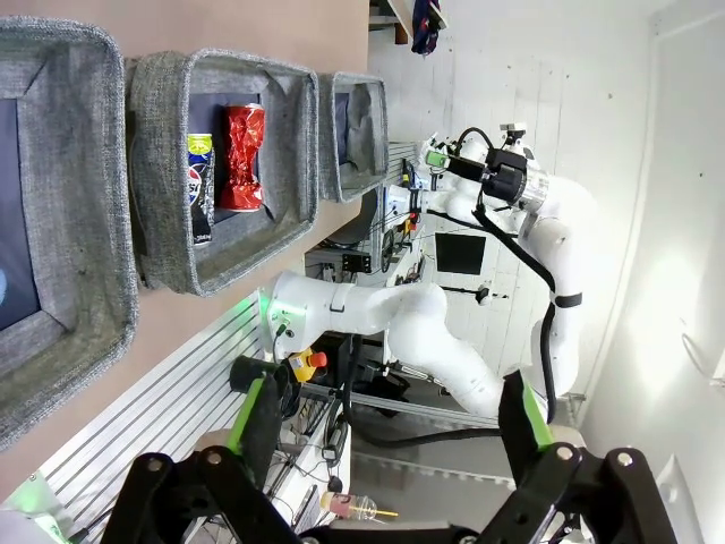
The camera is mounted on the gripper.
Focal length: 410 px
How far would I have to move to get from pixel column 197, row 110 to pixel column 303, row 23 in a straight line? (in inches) roughly 12.4 inches
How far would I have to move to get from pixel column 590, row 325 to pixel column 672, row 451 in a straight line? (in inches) roughly 69.1 inches
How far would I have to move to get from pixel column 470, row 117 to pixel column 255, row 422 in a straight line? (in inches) roughly 137.0 inches
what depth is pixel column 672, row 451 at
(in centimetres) roughly 187.0 centimetres
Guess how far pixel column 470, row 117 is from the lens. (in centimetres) roughly 317.3 centimetres
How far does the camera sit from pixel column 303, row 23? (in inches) roughly 23.0 inches
